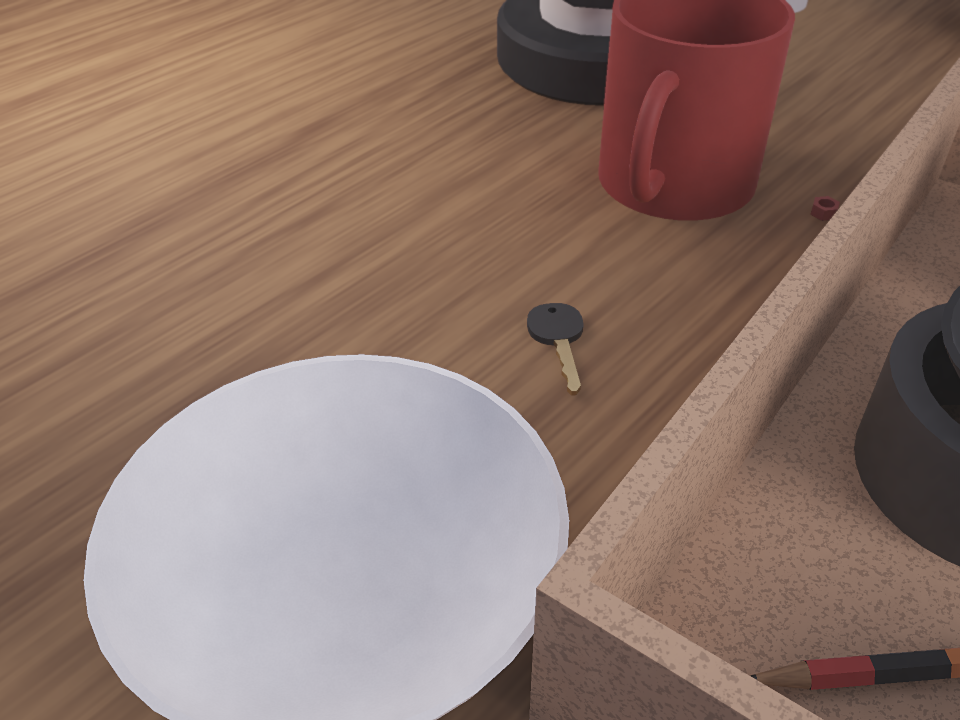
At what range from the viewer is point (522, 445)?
1.050 ft

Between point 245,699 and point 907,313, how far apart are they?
33.2 cm

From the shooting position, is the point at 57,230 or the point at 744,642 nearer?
the point at 744,642

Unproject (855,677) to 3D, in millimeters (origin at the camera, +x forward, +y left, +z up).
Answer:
(284, -117, -99)

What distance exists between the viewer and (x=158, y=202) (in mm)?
504

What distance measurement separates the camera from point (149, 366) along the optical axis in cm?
40.7

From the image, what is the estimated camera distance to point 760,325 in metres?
0.31

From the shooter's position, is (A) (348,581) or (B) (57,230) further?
(B) (57,230)

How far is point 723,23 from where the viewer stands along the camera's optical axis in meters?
0.49

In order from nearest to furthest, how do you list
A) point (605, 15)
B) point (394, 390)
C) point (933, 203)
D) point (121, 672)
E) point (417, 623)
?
point (121, 672)
point (417, 623)
point (394, 390)
point (933, 203)
point (605, 15)

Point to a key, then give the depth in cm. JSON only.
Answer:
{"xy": [559, 334], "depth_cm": 41.4}

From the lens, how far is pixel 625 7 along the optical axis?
47.3 centimetres

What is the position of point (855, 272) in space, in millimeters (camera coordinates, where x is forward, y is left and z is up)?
(396, -164, 38)

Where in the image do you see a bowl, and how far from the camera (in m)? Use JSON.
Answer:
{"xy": [326, 546], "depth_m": 0.330}

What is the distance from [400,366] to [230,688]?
0.13 m

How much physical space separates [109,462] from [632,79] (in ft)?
0.98

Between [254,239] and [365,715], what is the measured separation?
27.9 centimetres

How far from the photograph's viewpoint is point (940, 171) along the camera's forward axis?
50.0cm

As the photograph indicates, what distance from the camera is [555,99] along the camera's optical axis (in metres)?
0.58
